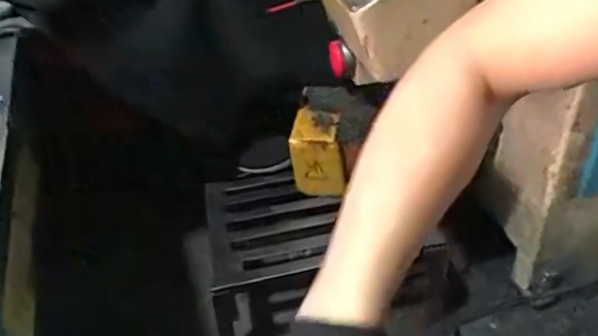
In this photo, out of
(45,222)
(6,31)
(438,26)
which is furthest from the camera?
(45,222)

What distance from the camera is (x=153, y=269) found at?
1.161 metres

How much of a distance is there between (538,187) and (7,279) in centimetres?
102.1

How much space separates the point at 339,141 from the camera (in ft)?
3.884

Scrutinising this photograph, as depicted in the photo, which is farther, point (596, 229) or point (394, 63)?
point (596, 229)

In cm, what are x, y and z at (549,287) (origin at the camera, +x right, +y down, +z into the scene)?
(56.0, 26.7, 126.5)

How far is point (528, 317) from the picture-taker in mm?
1287

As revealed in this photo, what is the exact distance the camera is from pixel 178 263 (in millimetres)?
1179

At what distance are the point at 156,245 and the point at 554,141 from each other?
2.675ft

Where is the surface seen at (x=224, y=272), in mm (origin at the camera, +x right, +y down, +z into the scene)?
(-143, 202, 1112)

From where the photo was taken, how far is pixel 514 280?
50.68 inches

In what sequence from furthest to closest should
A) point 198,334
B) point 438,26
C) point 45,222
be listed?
point 198,334, point 45,222, point 438,26

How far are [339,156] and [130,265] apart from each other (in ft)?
1.559

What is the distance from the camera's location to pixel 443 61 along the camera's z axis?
0.384m

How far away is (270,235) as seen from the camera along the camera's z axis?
1.169 m

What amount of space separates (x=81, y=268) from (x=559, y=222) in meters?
0.980

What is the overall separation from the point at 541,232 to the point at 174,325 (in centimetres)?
78.0

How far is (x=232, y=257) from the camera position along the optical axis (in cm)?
112.9

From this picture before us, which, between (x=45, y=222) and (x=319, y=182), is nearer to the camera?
(x=45, y=222)

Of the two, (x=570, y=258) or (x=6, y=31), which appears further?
(x=570, y=258)

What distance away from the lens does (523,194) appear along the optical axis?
117.9 centimetres

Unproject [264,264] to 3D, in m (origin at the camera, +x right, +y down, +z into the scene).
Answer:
(-0.067, 0.188, 1.123)

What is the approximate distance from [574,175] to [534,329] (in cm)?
40.9
